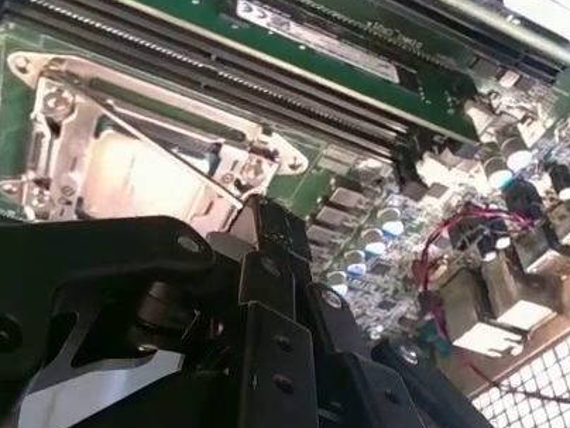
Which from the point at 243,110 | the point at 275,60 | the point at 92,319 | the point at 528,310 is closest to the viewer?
the point at 92,319

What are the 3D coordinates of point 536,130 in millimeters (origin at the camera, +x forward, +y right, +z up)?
(194, 84, 27)

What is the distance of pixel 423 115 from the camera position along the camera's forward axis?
0.500 ft

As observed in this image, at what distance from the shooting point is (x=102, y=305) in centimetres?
9.5

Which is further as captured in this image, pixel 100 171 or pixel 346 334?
pixel 100 171

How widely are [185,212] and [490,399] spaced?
151mm

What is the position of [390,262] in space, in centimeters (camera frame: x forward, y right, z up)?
(23.8, 4.4, -2.1)

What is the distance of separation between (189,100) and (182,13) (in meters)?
0.049

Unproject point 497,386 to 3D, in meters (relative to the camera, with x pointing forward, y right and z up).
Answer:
(0.235, 0.089, -0.072)

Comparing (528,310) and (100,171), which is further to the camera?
(528,310)

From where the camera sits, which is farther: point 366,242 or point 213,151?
point 366,242

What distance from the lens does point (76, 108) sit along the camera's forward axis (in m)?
0.177

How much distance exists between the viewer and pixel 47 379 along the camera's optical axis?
0.087m

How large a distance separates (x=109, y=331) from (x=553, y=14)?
0.302 feet

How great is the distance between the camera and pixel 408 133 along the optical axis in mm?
187

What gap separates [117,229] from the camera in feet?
0.329

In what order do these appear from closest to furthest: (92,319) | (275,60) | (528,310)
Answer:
(92,319) < (275,60) < (528,310)

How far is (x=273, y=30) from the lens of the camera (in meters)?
0.145

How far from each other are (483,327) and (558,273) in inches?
1.38

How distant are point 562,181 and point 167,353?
154 millimetres

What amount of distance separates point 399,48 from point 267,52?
52 millimetres

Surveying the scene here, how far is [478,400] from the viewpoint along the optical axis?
0.244m

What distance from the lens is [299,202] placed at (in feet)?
0.704
